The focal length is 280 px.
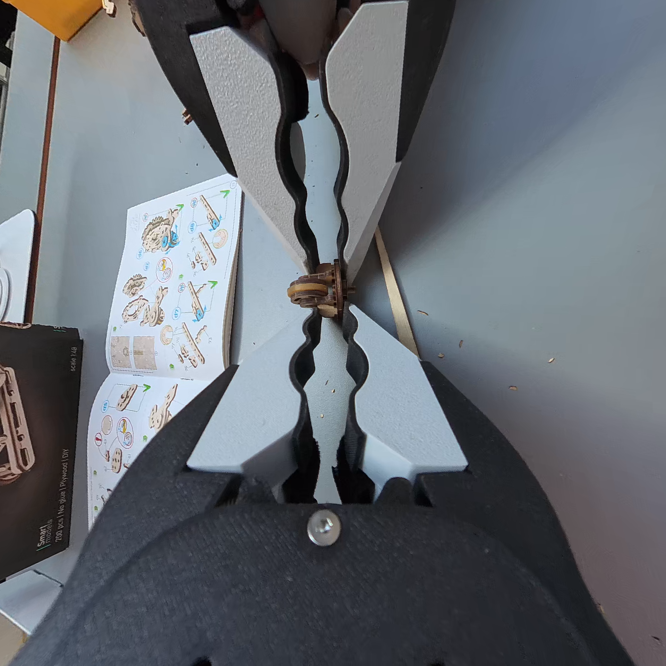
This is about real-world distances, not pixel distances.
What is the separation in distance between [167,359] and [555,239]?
24.6 centimetres

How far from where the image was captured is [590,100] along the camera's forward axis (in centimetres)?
11.8

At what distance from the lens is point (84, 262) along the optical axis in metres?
0.293

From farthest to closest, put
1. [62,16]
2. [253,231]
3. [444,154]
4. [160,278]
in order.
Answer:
[62,16] → [160,278] → [253,231] → [444,154]

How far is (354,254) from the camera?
133 mm

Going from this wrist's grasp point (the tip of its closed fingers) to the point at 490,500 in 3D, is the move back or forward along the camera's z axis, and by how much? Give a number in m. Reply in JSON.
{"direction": "back", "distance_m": 0.095}

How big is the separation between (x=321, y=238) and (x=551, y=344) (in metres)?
0.127

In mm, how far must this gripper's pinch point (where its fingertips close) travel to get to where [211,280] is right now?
101

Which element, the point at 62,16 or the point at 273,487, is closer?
the point at 273,487

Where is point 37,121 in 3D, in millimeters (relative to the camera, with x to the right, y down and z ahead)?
(-412, -295, 390)

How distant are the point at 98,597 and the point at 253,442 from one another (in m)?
0.034

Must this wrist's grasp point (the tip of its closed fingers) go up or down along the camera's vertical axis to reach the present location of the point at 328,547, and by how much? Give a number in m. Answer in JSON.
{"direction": "down", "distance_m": 0.051}

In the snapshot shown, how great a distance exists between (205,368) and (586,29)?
0.862 ft

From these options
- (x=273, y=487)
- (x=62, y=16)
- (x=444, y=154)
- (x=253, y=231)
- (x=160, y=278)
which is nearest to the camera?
(x=273, y=487)

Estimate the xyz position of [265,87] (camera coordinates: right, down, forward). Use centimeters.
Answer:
(-2.3, -8.2, 9.3)

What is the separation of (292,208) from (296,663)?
12.7 centimetres

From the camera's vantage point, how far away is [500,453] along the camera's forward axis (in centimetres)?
6.6

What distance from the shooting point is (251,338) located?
18.6 centimetres

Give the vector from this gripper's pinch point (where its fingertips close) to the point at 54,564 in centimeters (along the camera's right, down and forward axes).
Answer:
(-25.8, 22.9, 10.6)

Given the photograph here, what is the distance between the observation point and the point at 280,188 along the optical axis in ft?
0.373

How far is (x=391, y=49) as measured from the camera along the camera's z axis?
86 mm

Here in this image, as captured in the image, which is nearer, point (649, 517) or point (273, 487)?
point (273, 487)

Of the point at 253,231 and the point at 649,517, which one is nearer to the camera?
the point at 649,517

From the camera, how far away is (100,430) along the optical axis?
0.745 ft

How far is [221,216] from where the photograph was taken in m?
0.207

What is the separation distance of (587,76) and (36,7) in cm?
57.3

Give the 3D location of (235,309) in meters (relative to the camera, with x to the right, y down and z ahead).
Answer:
(-0.068, -0.016, 0.194)
